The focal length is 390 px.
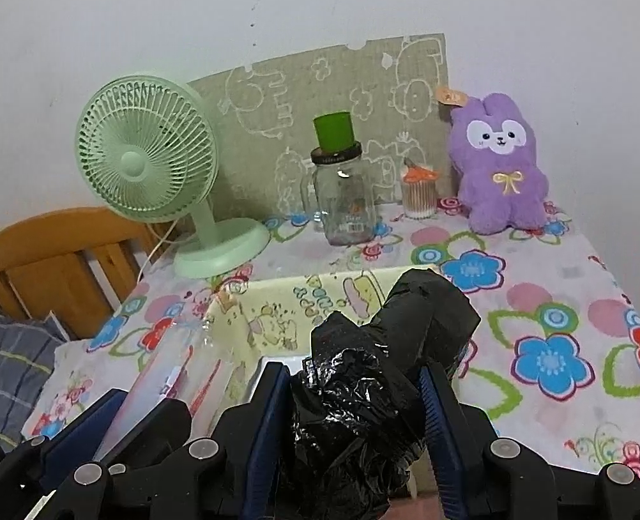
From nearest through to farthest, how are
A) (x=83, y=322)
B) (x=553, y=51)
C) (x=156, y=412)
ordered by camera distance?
1. (x=156, y=412)
2. (x=553, y=51)
3. (x=83, y=322)

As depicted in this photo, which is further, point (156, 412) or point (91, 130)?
point (91, 130)

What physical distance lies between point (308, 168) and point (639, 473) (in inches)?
25.20

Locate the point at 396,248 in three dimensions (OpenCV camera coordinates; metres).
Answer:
(0.107, -0.017, 0.544)

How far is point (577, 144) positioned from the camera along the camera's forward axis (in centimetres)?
56.2

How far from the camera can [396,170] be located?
65.4 centimetres

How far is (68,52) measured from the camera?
1.968ft

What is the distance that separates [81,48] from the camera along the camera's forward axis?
0.597m

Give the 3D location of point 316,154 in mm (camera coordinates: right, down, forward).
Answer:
(-6, -144, 527)

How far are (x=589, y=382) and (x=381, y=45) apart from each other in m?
0.544

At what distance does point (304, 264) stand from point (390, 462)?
465 mm

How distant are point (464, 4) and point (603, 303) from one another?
47.9cm

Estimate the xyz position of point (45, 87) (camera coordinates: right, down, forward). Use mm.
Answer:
(-608, -377, 644)

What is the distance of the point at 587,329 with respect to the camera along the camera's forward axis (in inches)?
12.81

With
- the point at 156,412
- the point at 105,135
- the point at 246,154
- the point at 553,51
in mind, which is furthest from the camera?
the point at 246,154

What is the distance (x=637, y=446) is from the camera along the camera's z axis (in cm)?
20.6

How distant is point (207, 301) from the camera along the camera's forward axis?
534 mm

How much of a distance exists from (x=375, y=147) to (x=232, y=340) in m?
0.431

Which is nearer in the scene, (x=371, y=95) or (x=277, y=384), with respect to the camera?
(x=277, y=384)

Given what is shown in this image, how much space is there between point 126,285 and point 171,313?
40.1 centimetres

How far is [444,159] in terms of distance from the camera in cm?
62.9

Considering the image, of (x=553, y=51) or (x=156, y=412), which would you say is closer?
(x=156, y=412)

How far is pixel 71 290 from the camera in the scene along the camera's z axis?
0.896 m
